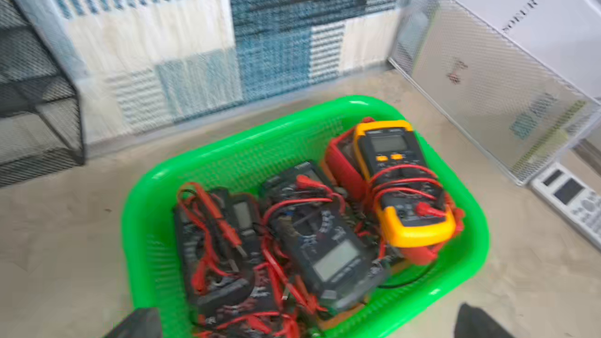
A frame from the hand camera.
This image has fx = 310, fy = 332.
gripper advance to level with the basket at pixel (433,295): 15 cm
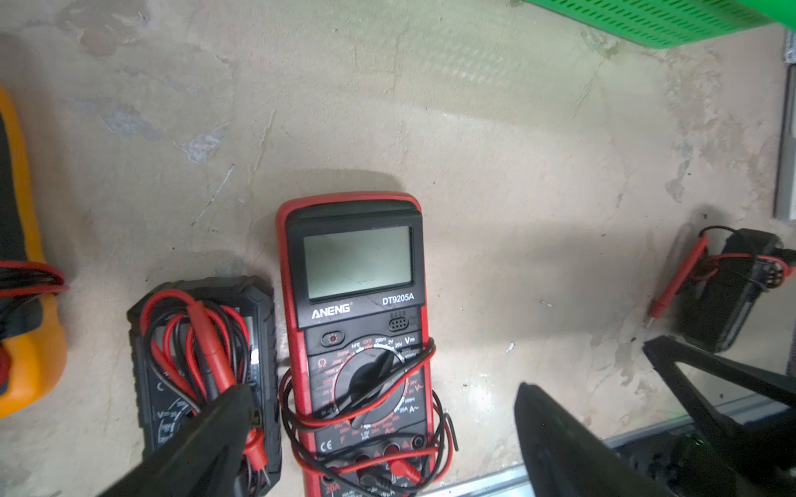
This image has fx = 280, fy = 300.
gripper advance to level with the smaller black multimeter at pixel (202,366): 3 cm
